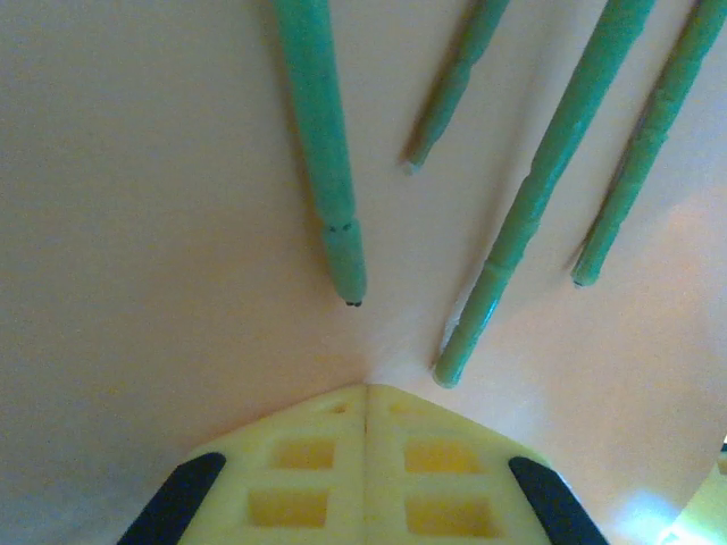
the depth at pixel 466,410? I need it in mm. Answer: 124 millimetres
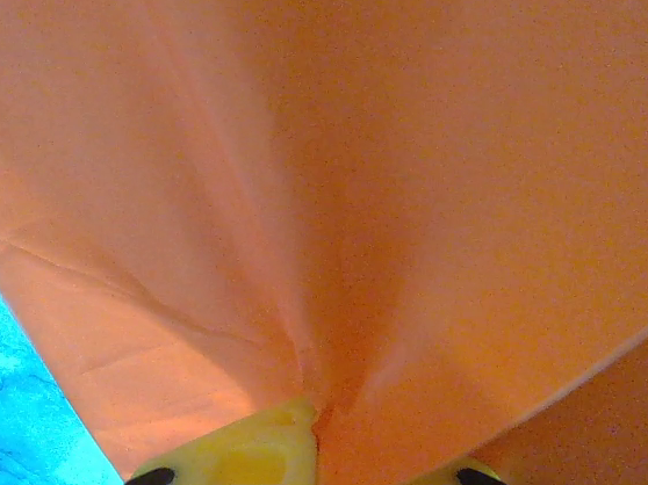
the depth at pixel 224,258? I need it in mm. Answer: 104 millimetres
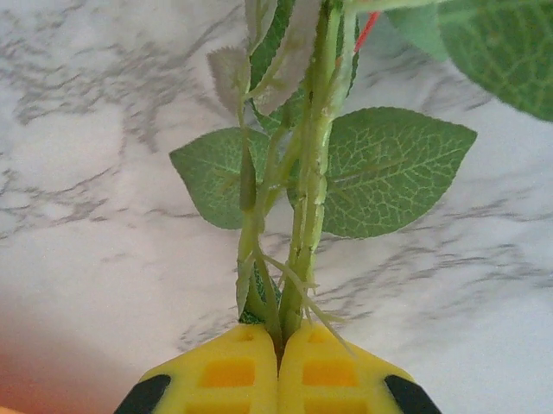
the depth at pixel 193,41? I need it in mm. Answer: 103 millimetres
